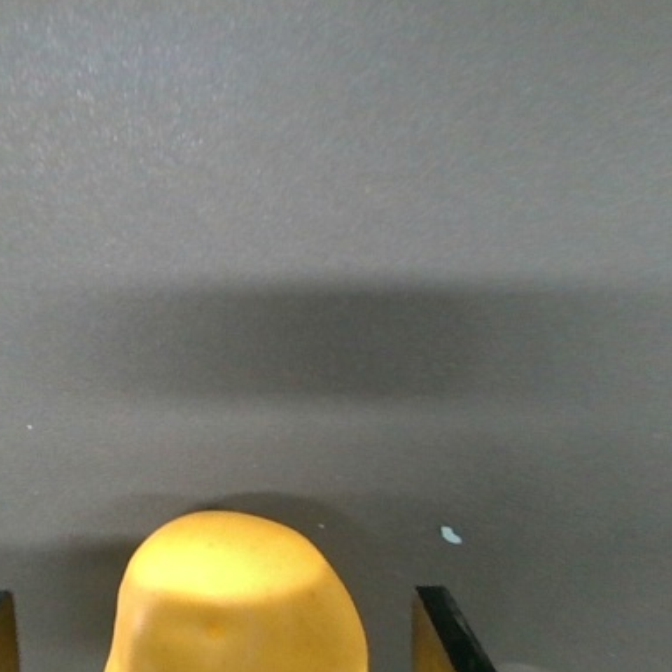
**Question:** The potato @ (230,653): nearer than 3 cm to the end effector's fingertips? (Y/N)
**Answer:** Y

